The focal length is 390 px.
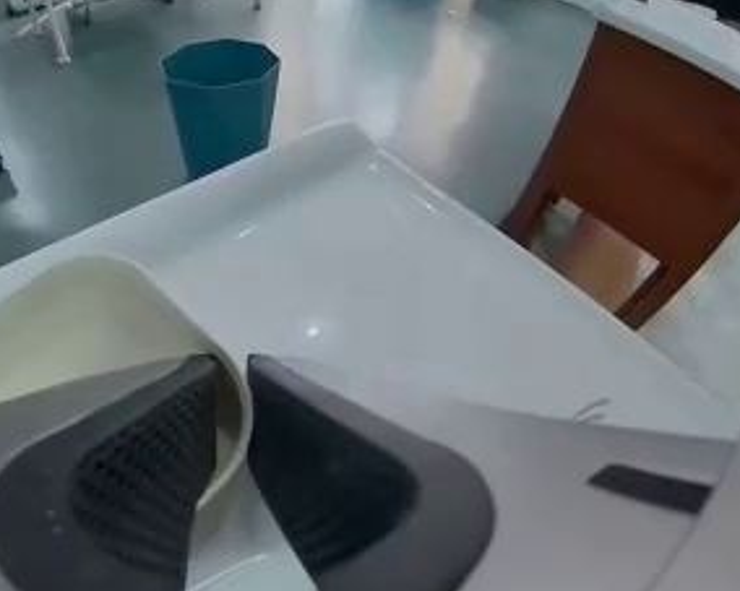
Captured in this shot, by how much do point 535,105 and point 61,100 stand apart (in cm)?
164.8

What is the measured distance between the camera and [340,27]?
4.863ft

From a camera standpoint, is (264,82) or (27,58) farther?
(27,58)

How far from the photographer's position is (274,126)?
98.5 centimetres

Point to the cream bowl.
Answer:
(11, 352)

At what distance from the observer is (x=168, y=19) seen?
1330 mm

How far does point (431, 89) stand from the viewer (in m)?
1.263

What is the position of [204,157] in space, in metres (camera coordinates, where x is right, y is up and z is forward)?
(-0.314, 0.261, 0.687)

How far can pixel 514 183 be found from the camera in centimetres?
105.2

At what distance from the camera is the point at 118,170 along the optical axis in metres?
0.771

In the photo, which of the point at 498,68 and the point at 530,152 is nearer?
the point at 530,152

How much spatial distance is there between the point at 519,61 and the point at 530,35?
45.1 centimetres

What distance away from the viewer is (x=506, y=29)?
1.788 meters

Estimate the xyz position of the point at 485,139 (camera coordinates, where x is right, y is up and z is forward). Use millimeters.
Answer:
(363, 436, 1151)

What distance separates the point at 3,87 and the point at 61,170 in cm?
67.7

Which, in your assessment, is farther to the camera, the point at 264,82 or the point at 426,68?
the point at 426,68

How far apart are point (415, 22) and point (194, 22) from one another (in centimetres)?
108.3

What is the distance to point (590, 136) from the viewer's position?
2.422ft
